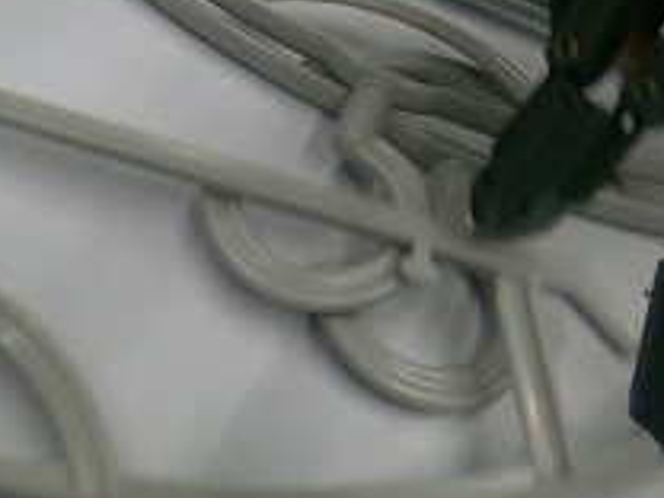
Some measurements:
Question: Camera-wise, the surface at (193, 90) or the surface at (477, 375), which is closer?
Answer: The surface at (477, 375)

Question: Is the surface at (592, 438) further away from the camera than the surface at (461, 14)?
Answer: No

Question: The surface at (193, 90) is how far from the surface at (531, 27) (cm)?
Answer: 15.0 cm

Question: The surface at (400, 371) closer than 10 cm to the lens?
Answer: No

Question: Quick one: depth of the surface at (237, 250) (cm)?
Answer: 19.0 cm

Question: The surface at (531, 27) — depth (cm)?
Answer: 29.8 cm

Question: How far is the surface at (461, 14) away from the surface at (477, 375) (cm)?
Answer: 16.5 cm

